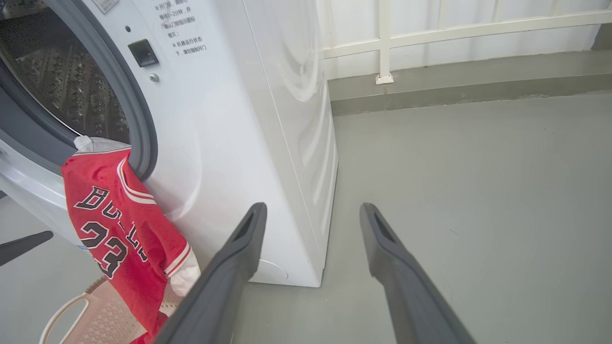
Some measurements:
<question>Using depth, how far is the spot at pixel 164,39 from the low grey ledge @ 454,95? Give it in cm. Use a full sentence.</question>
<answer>Measured in 3D, the distance from the spot at pixel 164,39 to the low grey ledge @ 454,95 is 87.8 centimeters.</answer>
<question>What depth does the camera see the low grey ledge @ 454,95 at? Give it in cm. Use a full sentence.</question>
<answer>Measured from the camera, the low grey ledge @ 454,95 is 78.7 centimeters away.</answer>
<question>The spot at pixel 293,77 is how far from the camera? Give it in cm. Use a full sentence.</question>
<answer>Seen from the camera, the spot at pixel 293,77 lies at a depth of 31.5 centimeters.</answer>
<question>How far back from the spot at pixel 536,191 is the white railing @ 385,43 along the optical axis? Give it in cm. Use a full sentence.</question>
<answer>The camera's distance to the white railing @ 385,43 is greater than its distance to the spot at pixel 536,191 by 29.7 centimeters.</answer>
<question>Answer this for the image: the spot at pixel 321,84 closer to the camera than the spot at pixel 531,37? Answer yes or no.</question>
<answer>Yes.</answer>
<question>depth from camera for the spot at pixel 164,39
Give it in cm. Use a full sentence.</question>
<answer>The estimated depth of the spot at pixel 164,39 from the camera is 17.8 centimeters.</answer>
